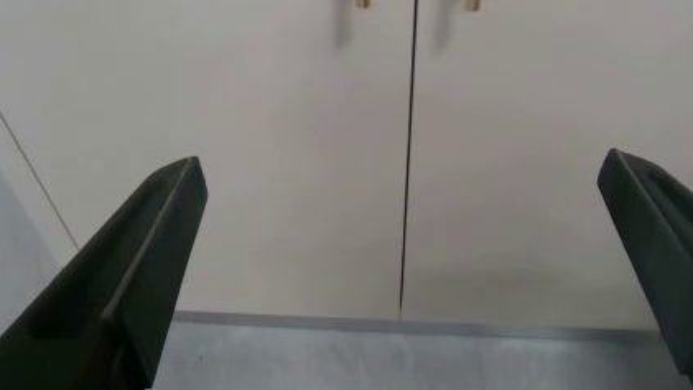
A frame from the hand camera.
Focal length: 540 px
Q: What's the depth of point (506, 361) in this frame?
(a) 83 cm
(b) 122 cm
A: a
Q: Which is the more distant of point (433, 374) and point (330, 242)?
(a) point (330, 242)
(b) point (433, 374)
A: b
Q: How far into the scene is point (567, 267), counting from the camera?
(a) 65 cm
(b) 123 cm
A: a
